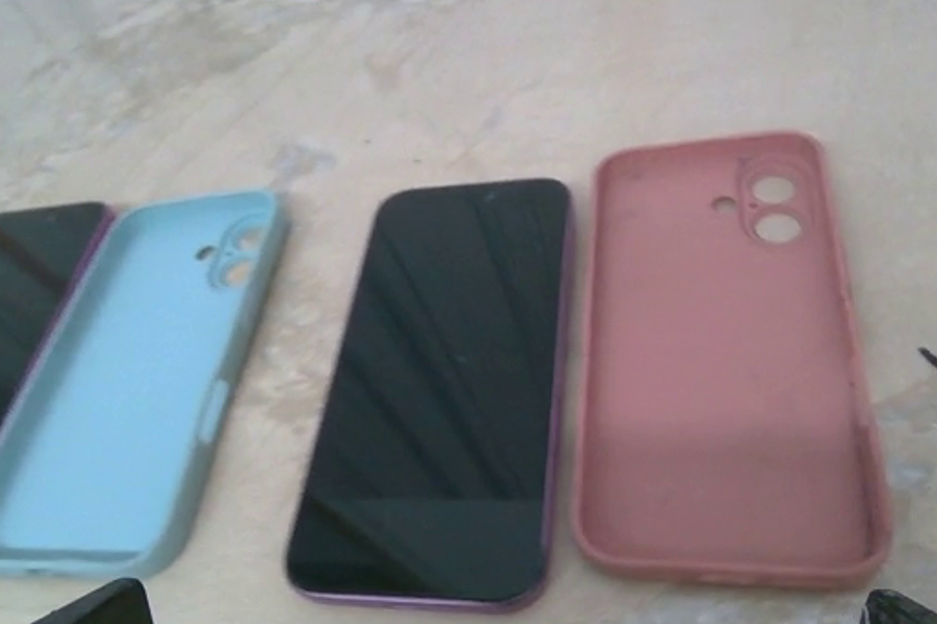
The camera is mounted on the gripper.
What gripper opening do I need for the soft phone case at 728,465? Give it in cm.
7.6 centimeters.
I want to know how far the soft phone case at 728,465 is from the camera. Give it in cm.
19.0 centimeters.
